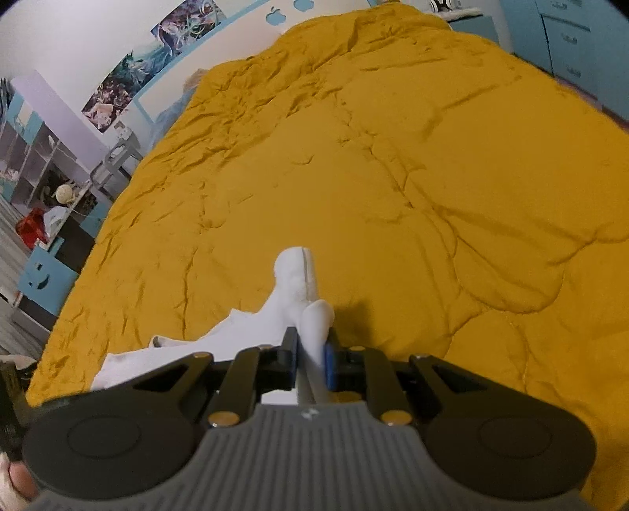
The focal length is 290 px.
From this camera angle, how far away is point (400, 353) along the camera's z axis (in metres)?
0.20

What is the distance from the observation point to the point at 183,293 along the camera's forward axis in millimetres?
419

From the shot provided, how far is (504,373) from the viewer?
149 millimetres

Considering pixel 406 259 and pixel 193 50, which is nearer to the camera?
pixel 406 259

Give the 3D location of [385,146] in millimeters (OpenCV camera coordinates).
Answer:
(101, -162, 370)

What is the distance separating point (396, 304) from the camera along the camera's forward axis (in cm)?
22.6

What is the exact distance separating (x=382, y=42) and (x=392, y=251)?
882mm

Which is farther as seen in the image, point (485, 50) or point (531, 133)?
point (485, 50)

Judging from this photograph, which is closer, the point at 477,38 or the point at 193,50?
the point at 477,38

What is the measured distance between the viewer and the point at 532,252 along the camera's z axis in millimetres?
181

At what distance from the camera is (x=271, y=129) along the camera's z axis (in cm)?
67.7

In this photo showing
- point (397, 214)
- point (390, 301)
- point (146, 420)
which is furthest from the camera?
point (397, 214)

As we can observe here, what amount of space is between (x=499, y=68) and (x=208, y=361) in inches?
24.80

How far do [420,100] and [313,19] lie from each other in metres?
1.07

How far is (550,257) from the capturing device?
0.17 metres

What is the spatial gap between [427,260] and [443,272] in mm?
20

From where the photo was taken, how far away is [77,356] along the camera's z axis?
0.53 metres

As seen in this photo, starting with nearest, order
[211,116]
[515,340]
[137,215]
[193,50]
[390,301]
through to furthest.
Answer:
[515,340] → [390,301] → [137,215] → [211,116] → [193,50]

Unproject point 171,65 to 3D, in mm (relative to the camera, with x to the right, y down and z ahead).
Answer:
(-849, -1212, 1323)

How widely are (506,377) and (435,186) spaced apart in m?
0.20

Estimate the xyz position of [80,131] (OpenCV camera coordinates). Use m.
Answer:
(-1.709, -0.985, 1.499)

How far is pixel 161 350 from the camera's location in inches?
13.61

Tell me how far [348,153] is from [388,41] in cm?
69.5
